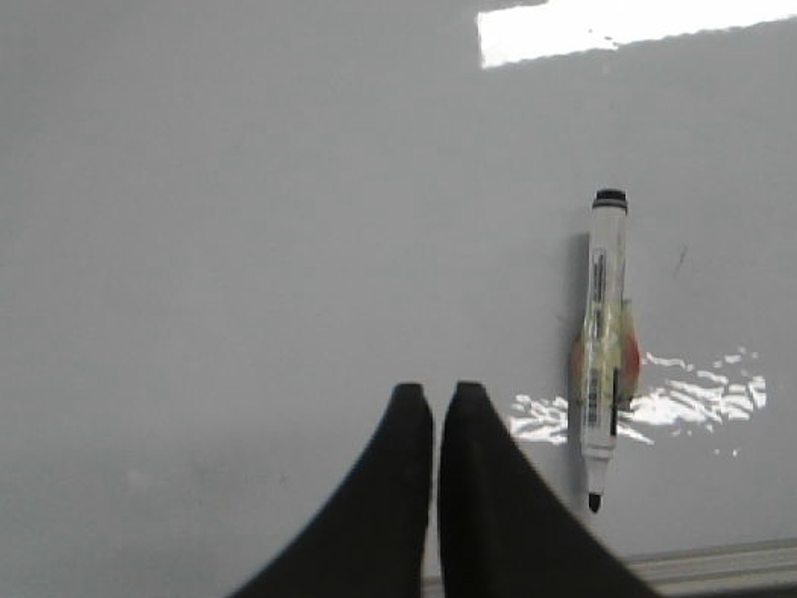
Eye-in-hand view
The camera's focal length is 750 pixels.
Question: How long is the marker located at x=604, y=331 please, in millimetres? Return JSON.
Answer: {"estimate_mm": 135}

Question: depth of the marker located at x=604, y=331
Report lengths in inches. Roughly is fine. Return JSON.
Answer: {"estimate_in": 12}

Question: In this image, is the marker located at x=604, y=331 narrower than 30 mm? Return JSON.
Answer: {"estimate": true}

